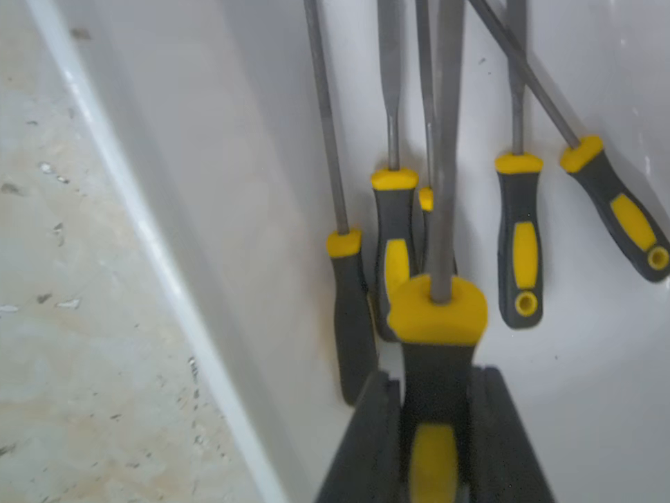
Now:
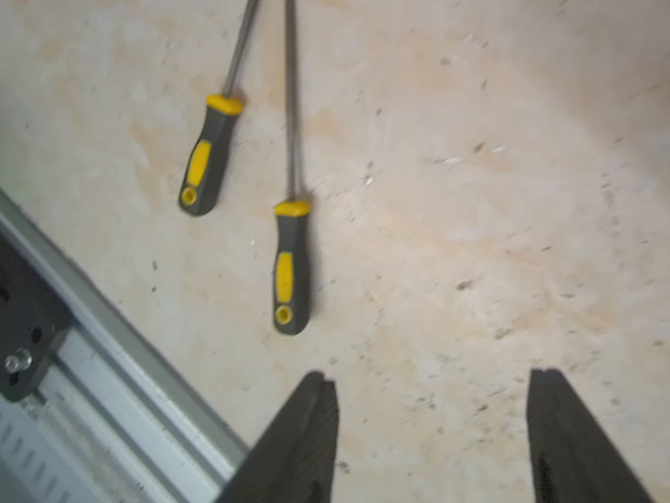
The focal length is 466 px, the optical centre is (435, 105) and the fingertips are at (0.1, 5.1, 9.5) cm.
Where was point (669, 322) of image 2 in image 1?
[238, 492]
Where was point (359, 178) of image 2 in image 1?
out of view
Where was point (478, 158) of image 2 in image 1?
[40, 310]
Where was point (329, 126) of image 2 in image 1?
out of view
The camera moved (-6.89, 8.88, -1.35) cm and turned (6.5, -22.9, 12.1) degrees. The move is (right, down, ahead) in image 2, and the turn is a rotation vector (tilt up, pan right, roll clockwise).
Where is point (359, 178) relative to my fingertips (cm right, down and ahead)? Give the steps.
Match in image 1: out of view, so can't triangulate
Depth by eye ≈ 22.7 cm
Right of the camera ≈ -3.7 cm
Down from the camera ≈ 3.3 cm
From the fingertips = (right, down, depth) - fingertips = (-3.7, 3.3, 22.7) - (0.1, 5.1, 9.5) = (-3.8, -1.8, 13.2) cm
If I closed now, would that point be between the fingertips? no
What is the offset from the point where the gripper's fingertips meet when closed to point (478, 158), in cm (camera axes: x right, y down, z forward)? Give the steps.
Match in image 1: (40, 310)
Lens distortion: small
With the camera's turn undone = (40, 310) rotated by (-6.5, 22.9, -12.1) degrees = (321, 380)
Shift in y = 380 - 158 = 222 px
Pixels from centre = 380 - 105 = 275 px
Depth = (focal length * move down - pixels from centre * move ahead) / shift = (466 * 8.88 - 275 * (-1.35)) / 222 = (4138.08 - (-371.25)) / 222 = 4509.33 / 222 = 20.3 cm
Right of the camera = (x - centre x) * depth / focal length = (478 - 435) * 20.3 / 466 = 1.9 cm
Down from the camera = (y - centre y) * depth / focal length = (158 - 105) * 20.3 / 466 = 2.3 cm
From the fingertips = (right, down, depth) - fingertips = (1.9, 2.3, 20.3) - (0.1, 5.1, 9.5) = (1.8, -2.8, 10.8) cm
If I closed now, would that point be between the fingertips? no
